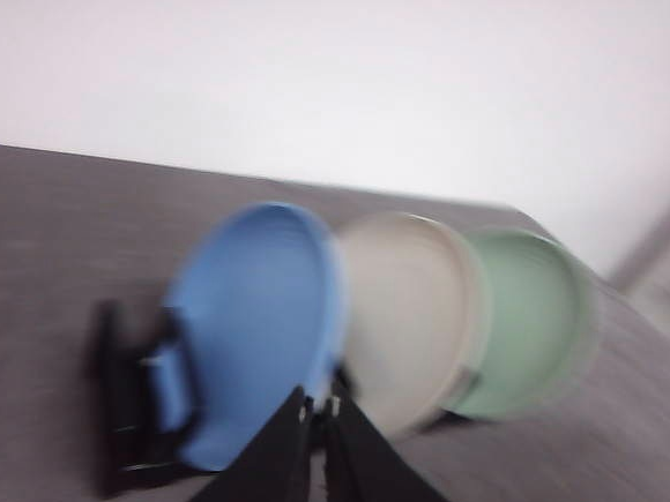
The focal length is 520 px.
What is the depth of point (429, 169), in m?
1.00
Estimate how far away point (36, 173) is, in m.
0.64
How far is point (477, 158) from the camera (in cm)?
103.5
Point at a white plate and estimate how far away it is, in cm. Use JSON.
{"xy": [416, 316], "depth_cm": 46.1}
